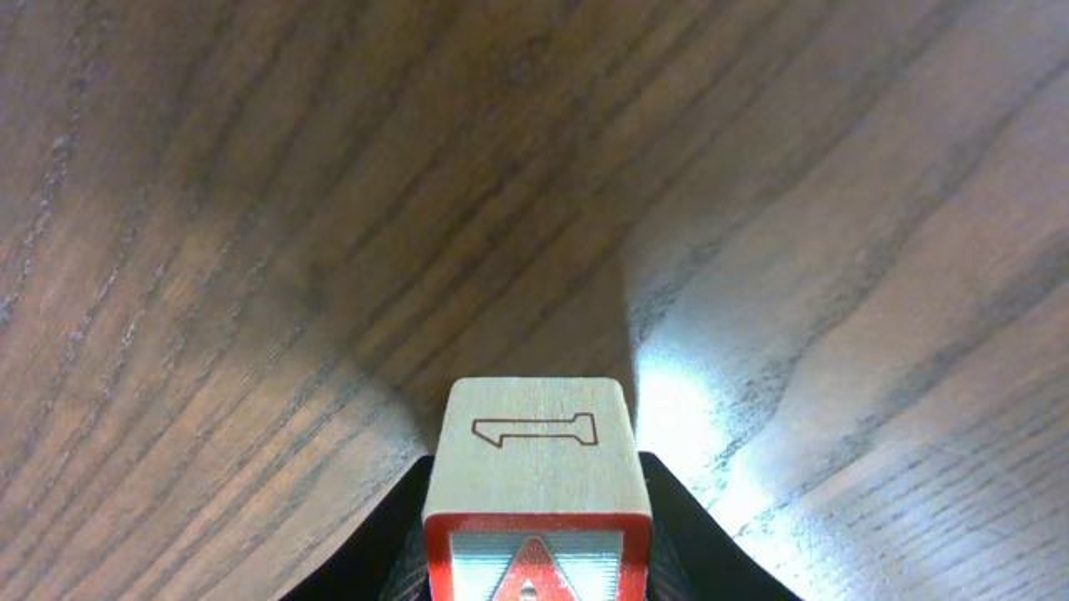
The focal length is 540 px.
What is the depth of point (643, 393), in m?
0.098
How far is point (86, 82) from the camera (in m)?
0.075
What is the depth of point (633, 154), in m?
0.079
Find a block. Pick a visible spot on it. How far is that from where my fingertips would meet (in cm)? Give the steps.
Where the fingertips would meet: pixel (528, 497), depth ≈ 9.5 cm
Block: pixel (537, 510), depth ≈ 6.7 cm
Ahead = object depth - fingertip depth = 6.7 - 9.5 = -2.8 cm
Right of the fingertips ≈ 0.1 cm
Down from the fingertips ≈ -0.9 cm
Total distance = √(ahead² + right² + down²) = √((-2.8)² + 0.1² + (-0.9)²) = 2.9 cm
